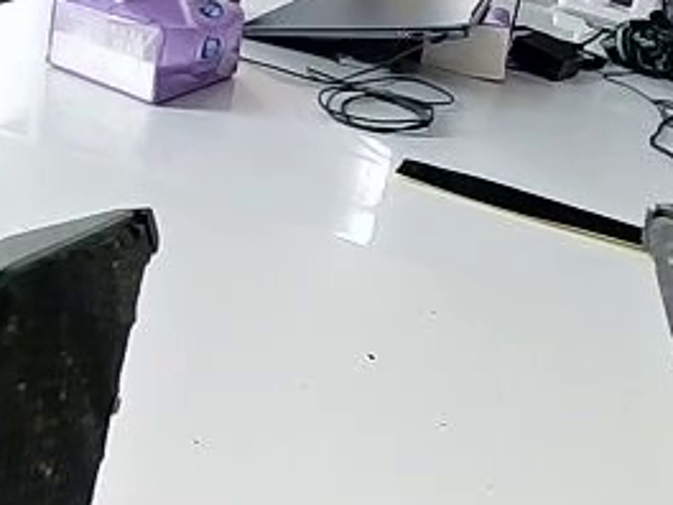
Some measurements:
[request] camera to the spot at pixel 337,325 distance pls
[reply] About 38.3 cm.
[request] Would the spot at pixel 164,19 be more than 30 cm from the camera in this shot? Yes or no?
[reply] Yes.
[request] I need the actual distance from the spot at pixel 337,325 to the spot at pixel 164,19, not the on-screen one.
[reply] About 30.2 cm.
